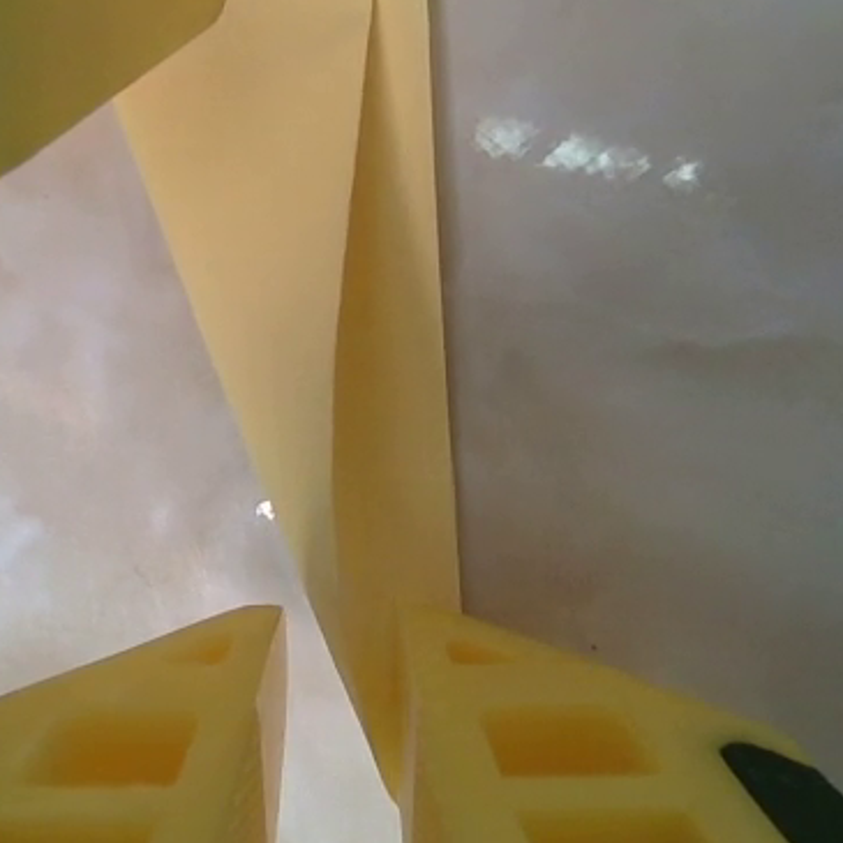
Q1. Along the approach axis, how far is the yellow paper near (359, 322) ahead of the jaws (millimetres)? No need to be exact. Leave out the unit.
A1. 16

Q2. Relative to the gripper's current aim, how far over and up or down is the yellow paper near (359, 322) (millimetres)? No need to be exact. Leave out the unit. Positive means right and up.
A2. (2, 30)

